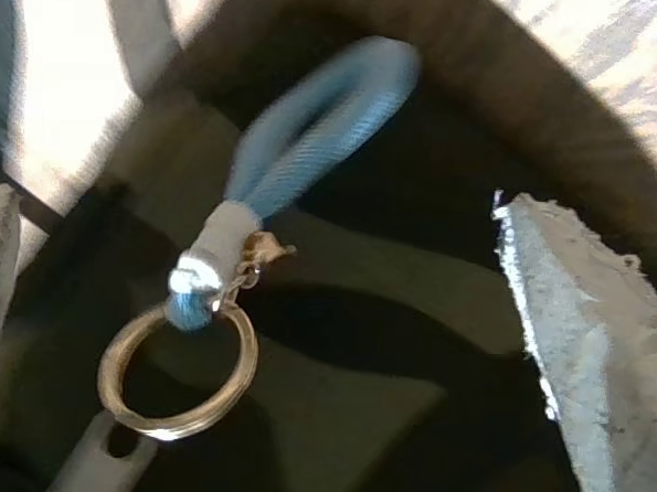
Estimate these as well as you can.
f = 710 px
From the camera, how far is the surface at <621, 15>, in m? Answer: 0.196 metres.
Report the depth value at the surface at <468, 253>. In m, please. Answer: 0.187 metres.
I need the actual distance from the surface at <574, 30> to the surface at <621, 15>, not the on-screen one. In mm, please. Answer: 11 millimetres.
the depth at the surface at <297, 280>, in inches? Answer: 6.4 inches.
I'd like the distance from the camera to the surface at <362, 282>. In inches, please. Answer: 6.7 inches.
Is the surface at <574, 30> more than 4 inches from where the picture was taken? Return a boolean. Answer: True
